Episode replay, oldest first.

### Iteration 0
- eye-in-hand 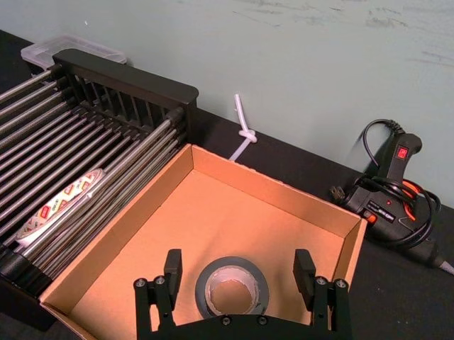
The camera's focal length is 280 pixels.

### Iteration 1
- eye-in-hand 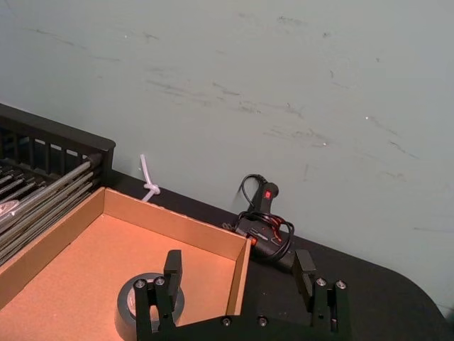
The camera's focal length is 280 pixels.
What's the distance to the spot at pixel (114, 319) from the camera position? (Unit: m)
0.253

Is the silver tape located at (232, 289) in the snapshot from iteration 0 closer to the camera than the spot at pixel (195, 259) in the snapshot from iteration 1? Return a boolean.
true

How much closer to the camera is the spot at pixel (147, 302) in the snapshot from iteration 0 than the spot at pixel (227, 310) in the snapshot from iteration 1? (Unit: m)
0.149

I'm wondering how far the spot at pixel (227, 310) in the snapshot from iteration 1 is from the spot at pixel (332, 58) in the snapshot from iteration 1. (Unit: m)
0.326

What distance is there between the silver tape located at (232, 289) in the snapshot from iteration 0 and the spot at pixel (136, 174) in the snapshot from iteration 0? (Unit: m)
0.141

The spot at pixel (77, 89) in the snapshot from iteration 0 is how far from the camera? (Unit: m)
0.393

